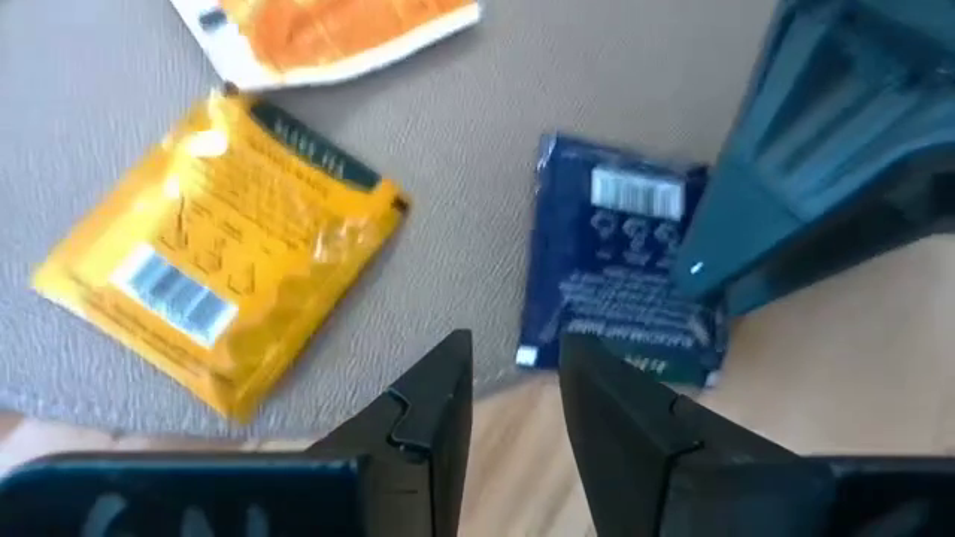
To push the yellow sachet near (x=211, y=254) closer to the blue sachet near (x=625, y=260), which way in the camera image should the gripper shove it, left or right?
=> Right
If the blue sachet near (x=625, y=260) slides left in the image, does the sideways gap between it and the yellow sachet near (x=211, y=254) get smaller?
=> Yes
